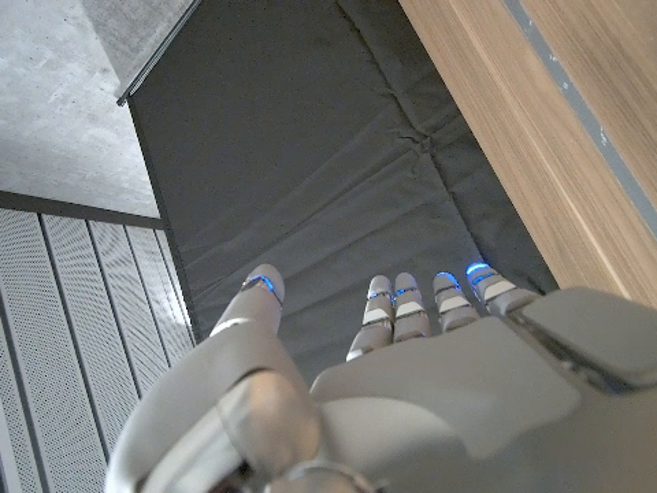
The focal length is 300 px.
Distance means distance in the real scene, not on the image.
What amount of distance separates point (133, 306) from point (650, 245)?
1743mm

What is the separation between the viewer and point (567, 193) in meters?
0.32

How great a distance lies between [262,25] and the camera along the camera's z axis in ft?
2.72

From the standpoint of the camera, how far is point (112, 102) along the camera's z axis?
106.6 centimetres

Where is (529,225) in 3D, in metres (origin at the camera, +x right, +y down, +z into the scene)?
(0.309, -0.029, 0.469)

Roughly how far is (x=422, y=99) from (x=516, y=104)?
12.74 inches

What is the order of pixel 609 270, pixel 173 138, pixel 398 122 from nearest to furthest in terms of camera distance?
pixel 609 270 → pixel 398 122 → pixel 173 138

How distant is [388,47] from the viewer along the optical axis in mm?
669

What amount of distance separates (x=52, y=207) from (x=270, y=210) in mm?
1140

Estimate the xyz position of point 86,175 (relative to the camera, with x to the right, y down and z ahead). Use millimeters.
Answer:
(-1017, -270, 1291)

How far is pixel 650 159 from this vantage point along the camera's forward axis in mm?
206

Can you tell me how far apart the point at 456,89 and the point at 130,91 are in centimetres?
106.2

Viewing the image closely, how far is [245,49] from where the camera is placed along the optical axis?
85.4 cm

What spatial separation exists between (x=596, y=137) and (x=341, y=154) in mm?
524

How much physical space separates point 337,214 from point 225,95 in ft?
1.57

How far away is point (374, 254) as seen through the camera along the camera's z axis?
694 millimetres

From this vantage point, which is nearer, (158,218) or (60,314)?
(60,314)

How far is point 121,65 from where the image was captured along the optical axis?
3.206ft

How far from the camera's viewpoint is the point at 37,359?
104.4cm

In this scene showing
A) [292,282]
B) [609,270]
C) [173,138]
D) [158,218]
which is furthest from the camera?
[158,218]

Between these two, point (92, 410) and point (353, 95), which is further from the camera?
point (92, 410)

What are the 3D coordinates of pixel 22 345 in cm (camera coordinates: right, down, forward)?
(-104.3, 31.3, 102.0)

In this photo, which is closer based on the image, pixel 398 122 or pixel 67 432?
pixel 398 122
